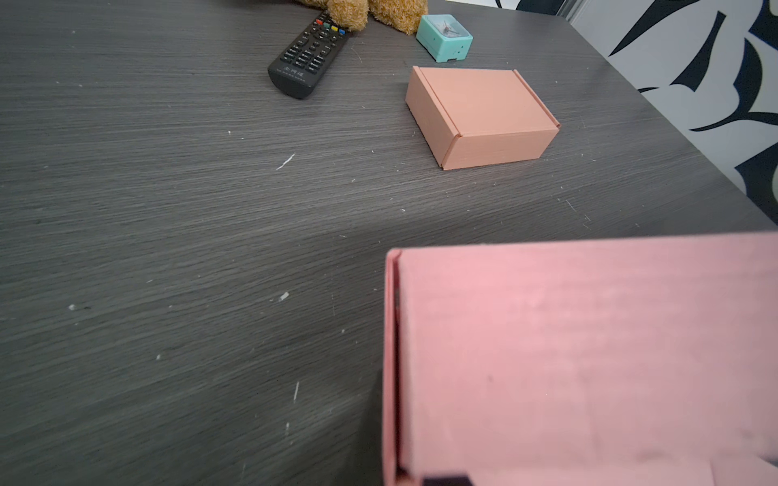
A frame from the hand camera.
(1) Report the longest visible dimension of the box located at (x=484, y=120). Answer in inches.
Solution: Around 6.6 in long.
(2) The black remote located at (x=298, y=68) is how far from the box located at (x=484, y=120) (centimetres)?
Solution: Just about 19.7 cm.
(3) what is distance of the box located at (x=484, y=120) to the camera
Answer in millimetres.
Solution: Around 280 mm.
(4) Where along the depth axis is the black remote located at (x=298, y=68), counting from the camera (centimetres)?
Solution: 27.6 cm from the camera.
